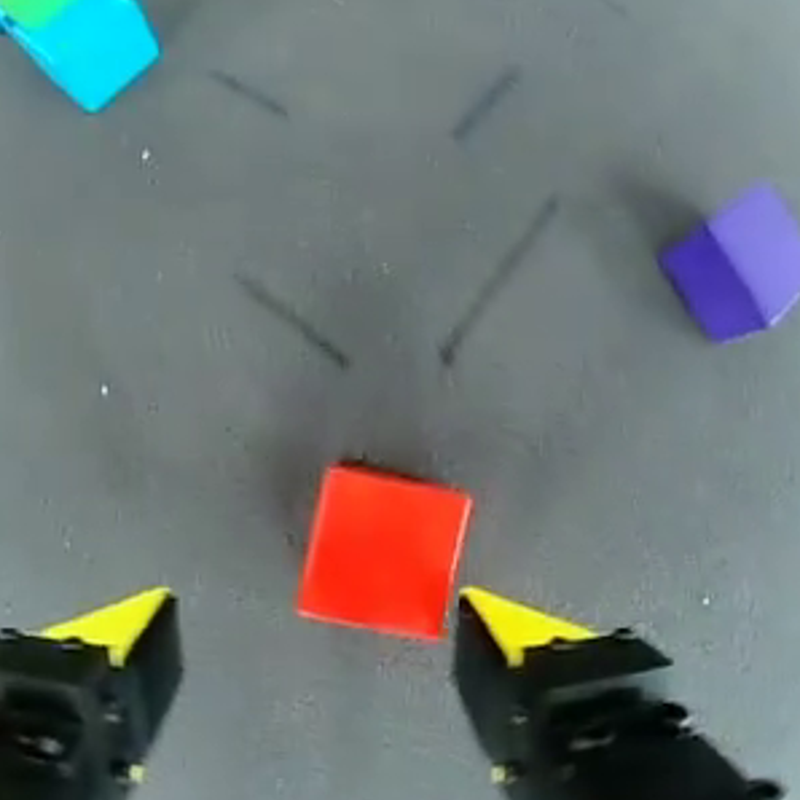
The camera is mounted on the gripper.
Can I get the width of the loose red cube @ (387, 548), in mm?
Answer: 29
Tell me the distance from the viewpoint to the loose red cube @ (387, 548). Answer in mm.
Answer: 104
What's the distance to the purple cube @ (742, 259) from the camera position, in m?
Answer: 0.107
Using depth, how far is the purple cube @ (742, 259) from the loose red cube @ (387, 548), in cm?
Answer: 10.6
